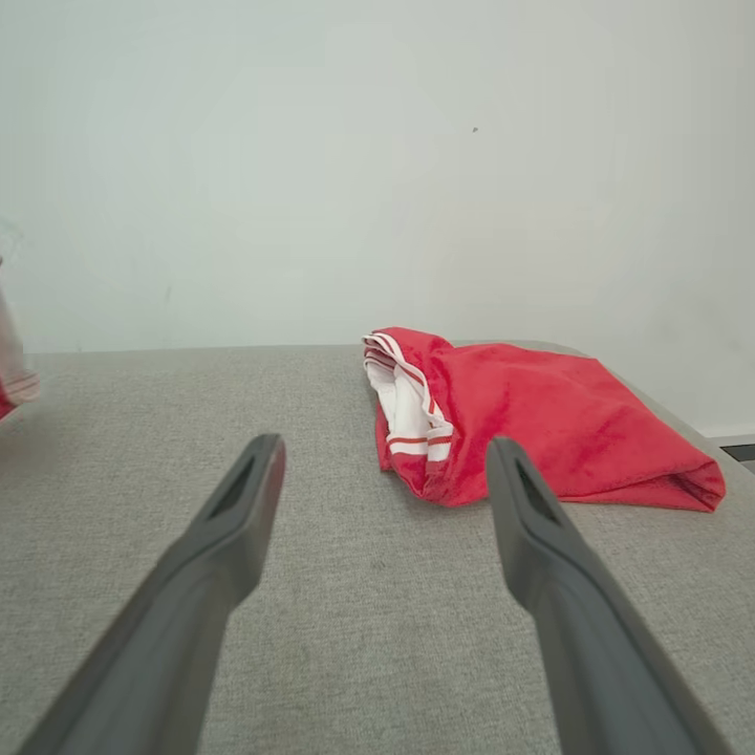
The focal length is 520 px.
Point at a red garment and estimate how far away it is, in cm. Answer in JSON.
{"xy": [464, 394], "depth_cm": 31.5}
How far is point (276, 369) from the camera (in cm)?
41.4
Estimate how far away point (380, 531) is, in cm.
26.0
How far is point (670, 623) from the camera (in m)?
0.230
